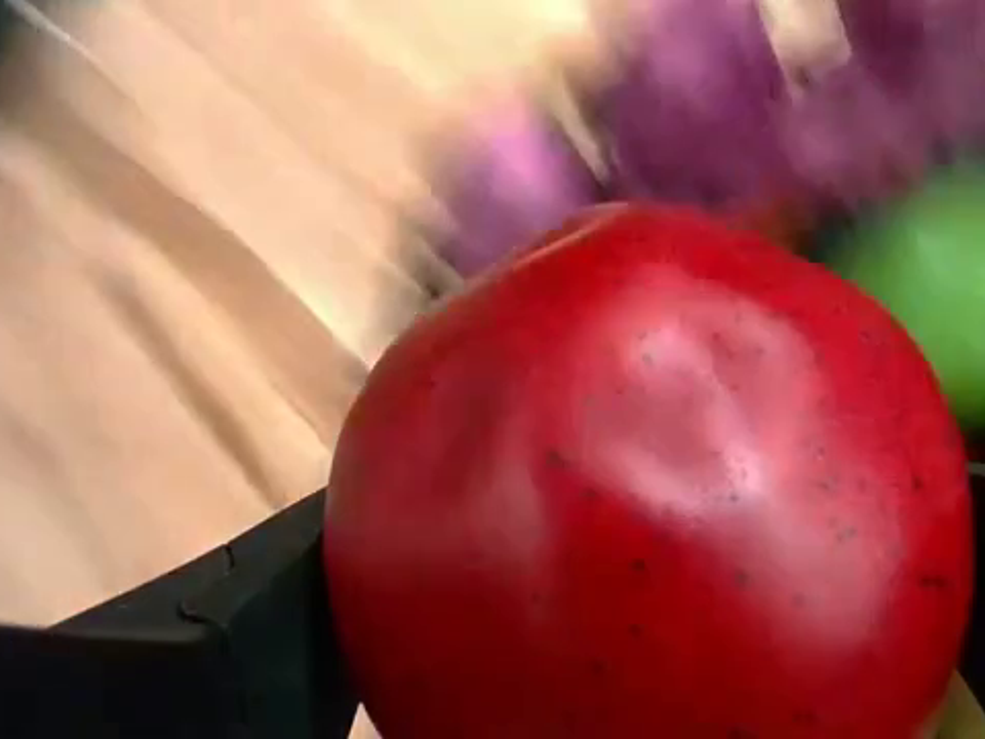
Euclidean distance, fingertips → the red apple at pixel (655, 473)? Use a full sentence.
The Euclidean distance from the gripper fingertips to the red apple at pixel (655, 473) is 47 mm.
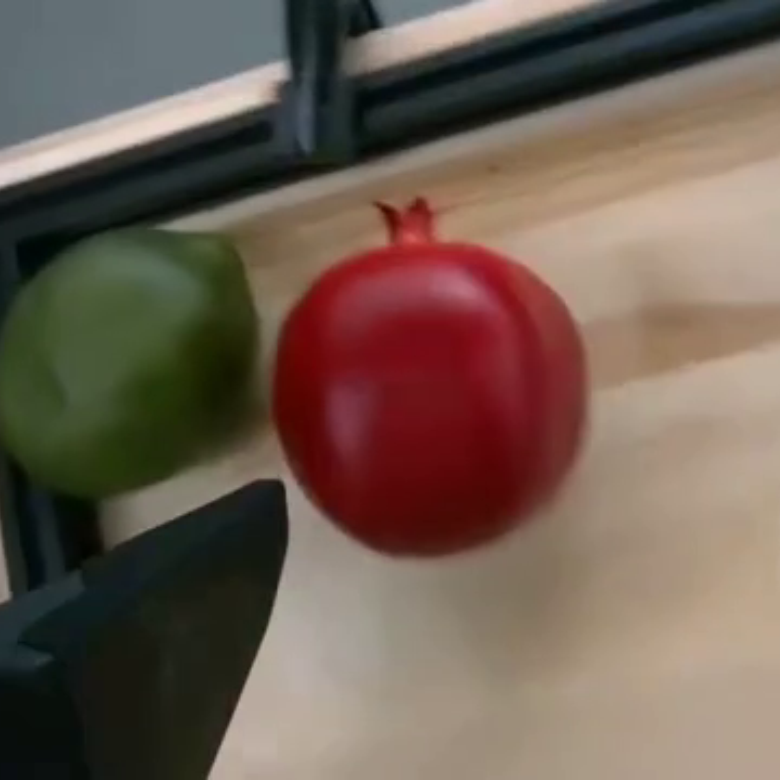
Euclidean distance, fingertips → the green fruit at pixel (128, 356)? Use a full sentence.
The Euclidean distance from the gripper fingertips to the green fruit at pixel (128, 356) is 138 mm.
